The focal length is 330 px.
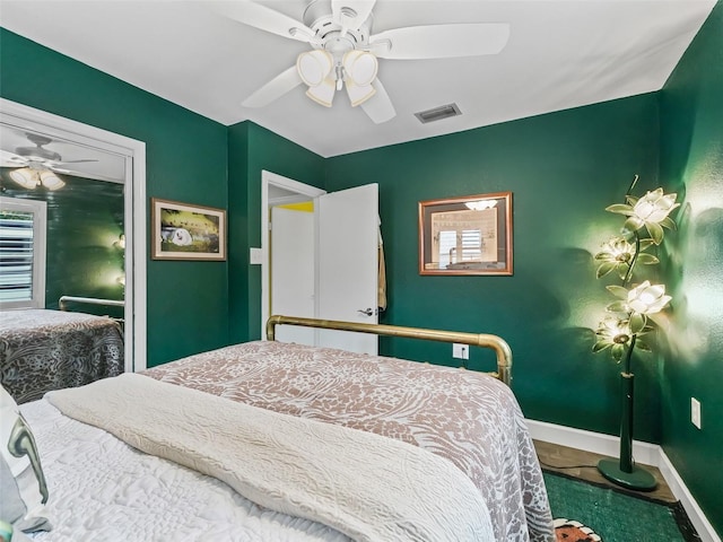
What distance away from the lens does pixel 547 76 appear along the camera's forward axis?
6.60ft

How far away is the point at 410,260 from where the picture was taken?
9.98 feet

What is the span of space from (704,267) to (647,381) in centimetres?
107

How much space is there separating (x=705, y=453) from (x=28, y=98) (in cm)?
372

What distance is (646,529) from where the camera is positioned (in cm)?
163

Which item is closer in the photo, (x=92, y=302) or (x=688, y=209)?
(x=688, y=209)

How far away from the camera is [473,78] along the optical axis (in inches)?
80.3

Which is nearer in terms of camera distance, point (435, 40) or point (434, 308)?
point (435, 40)

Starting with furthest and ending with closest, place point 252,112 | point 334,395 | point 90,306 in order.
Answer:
point 252,112 > point 90,306 > point 334,395

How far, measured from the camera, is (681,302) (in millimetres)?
1769

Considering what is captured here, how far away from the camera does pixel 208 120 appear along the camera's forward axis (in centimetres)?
257

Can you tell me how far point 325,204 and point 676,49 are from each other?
255cm

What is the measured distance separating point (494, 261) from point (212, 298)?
226 cm

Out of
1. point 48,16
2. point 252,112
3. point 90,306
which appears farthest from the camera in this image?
point 252,112

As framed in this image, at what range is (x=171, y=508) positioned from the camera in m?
0.63

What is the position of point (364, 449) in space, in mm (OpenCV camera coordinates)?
(7, 429, 795)

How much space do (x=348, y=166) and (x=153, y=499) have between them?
10.2 feet

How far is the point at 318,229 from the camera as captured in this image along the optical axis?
332 cm

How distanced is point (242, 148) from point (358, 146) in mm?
1094

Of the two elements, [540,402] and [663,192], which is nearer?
[663,192]

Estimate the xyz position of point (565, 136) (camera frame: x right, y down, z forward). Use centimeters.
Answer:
(150, -99, 244)

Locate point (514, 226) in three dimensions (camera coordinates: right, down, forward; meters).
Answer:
(1.20, -0.35, 2.62)

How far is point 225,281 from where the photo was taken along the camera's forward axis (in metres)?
2.71
